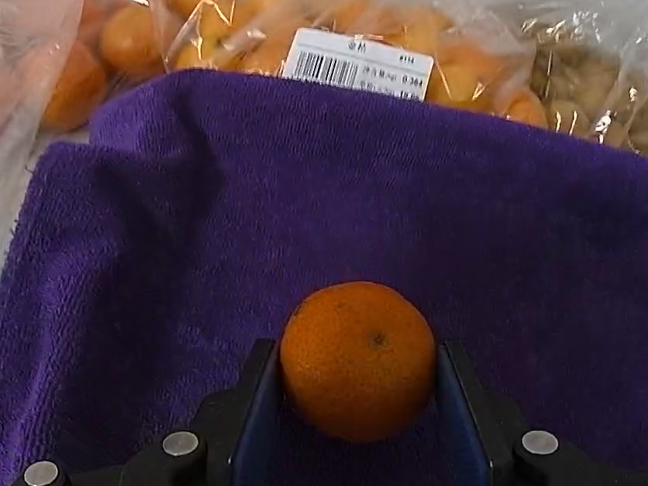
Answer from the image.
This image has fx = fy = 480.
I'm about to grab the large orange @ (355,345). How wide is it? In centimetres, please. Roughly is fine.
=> 4
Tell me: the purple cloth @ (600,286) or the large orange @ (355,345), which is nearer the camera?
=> large orange
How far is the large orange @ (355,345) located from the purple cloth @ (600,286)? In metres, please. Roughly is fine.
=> 0.11
